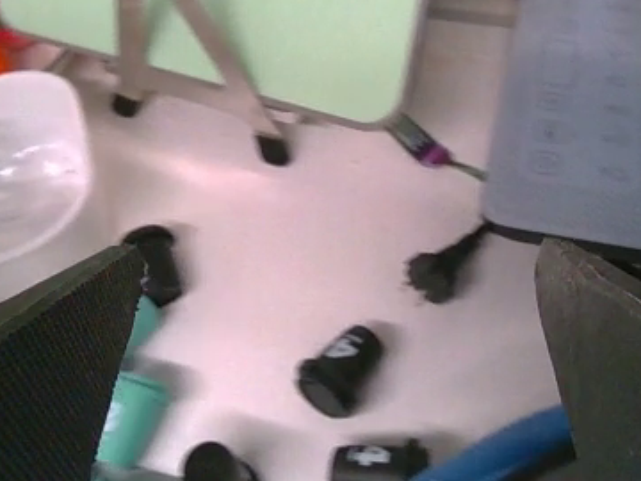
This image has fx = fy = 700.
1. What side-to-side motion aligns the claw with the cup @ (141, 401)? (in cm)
For the cup @ (141, 401): 9.2 centimetres to the left.
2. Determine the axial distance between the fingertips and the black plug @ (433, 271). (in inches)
Roughly 5.0 inches.
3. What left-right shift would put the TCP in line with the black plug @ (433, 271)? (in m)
Approximately 0.058 metres to the right.
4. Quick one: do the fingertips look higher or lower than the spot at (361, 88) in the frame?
The fingertips are lower in the frame.
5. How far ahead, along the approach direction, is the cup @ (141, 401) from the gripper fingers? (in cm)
The cup @ (141, 401) is 5.5 centimetres ahead.
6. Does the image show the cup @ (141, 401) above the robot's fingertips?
No.
